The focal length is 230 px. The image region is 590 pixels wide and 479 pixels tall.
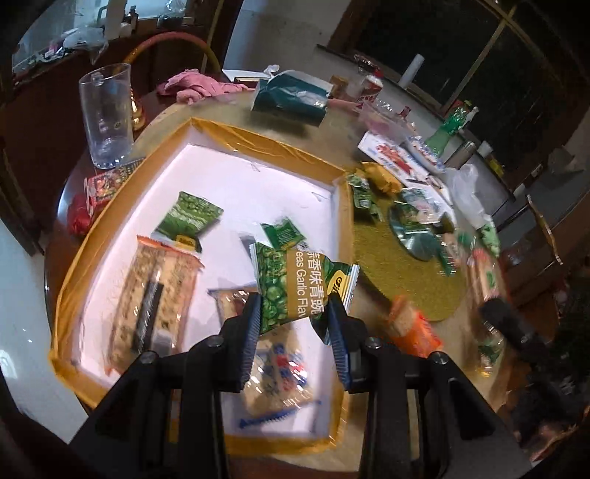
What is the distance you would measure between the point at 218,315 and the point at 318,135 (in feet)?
1.422

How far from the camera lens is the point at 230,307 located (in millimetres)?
163

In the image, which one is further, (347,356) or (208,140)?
(208,140)

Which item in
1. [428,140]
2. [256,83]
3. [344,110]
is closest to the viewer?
[256,83]

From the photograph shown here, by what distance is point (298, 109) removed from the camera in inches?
14.72

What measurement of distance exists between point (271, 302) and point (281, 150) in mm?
219

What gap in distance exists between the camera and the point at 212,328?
167mm

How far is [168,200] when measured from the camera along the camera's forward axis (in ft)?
0.688

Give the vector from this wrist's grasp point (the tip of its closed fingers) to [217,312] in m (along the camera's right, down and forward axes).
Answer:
(-0.062, 0.023, 0.044)

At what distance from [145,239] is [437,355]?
0.210 m

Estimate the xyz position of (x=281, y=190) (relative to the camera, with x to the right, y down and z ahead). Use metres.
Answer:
(-0.014, -0.066, 0.276)

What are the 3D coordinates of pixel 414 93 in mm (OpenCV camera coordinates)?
(816, -1002, 1113)

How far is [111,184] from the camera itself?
0.198 m

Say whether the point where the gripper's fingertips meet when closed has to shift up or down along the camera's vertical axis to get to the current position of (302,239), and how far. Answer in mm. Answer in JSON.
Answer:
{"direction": "up", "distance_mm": 38}

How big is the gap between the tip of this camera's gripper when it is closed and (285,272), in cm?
2.3

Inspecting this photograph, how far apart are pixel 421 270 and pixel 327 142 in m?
0.326

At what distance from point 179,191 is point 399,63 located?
1633 mm

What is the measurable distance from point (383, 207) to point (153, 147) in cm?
39.3

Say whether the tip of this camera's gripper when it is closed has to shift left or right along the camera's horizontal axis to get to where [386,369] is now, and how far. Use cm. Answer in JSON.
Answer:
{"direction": "right", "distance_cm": 3.0}

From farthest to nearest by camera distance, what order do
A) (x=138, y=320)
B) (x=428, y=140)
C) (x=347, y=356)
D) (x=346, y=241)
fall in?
(x=428, y=140), (x=346, y=241), (x=138, y=320), (x=347, y=356)

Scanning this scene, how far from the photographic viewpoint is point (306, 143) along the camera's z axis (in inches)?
16.77

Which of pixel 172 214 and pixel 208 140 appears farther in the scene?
pixel 208 140

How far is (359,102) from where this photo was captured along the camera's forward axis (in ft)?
2.140

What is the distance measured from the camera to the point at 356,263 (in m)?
0.277

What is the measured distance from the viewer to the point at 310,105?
37.3cm

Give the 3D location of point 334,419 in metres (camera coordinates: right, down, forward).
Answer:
(0.031, 0.132, 0.130)

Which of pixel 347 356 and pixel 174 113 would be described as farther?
pixel 174 113
